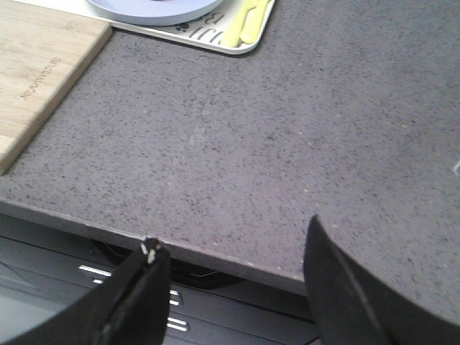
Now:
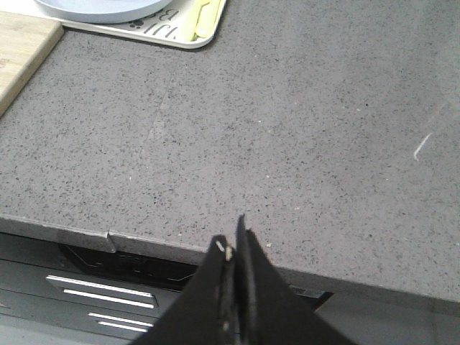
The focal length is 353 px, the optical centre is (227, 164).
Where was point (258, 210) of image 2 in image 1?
[294, 225]
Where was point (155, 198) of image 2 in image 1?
[193, 205]
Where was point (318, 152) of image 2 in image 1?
[359, 168]
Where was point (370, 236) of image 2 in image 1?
[409, 260]
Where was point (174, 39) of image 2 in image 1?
[218, 44]
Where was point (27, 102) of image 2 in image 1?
[75, 101]
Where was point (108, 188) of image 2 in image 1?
[149, 192]
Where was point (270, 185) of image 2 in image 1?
[308, 199]
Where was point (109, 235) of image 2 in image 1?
[147, 238]
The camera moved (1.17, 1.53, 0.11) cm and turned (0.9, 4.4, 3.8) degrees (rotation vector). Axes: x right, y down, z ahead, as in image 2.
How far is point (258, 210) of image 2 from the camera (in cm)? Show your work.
Same point in image 1: (294, 225)
Lens distortion: small
Corrected for the turn = (294, 225) rotated by (-0.9, -4.4, -3.8) degrees = (270, 226)
Shift in y = 226 - 210 = 16 px
Pixels from centre = 226 - 164 = 62 px
Depth = (focal length * move down - pixels from centre * move ahead) / shift = (353 * 1.53 - 62 * 0.11) / 16 = (540.09 - 6.82) / 16 = 533.27 / 16 = 33.3 cm
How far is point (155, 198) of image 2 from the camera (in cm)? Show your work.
Same point in image 1: (193, 205)
Lens distortion: small
Corrected for the turn = (193, 205) rotated by (-0.9, -4.4, -3.8) degrees = (168, 214)
Shift in y = 214 - 198 = 16 px
Pixels from centre = 214 - 164 = 50 px
Depth = (focal length * move down - pixels from centre * move ahead) / shift = (353 * 1.53 - 50 * 0.11) / 16 = (540.09 - 5.5) / 16 = 534.59 / 16 = 33.4 cm
